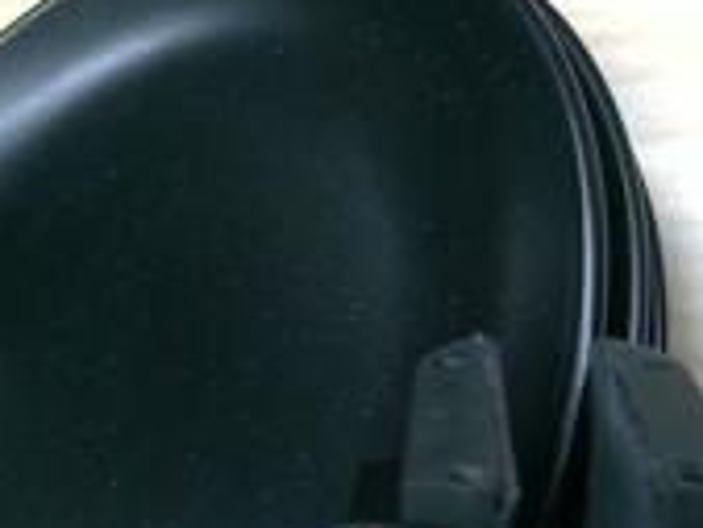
The depth at the point at (355, 359) is 0.171 metres.
The depth at the point at (696, 56) is 0.183 metres.
The depth at the point at (47, 288) is 0.223 metres.
The depth at the point at (106, 97) is 0.232 metres.
